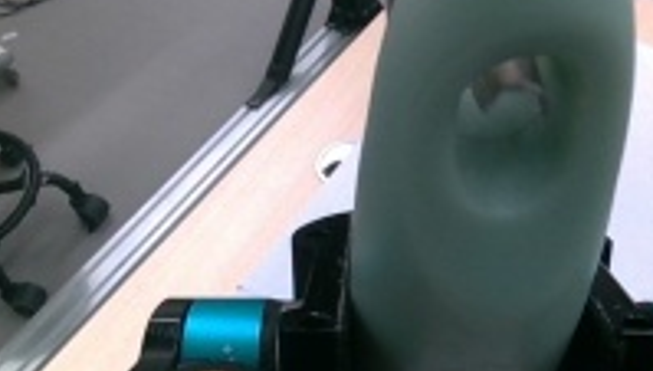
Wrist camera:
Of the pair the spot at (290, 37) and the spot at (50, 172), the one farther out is the spot at (290, 37).
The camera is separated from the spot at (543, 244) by 8 centimeters.
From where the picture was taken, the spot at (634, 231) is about 51 centimeters away.
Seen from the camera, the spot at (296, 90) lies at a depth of 155 centimeters.
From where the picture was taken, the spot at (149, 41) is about 172 centimeters away.
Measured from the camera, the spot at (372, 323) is 9 centimeters away.
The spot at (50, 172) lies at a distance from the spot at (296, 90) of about 52 centimeters.
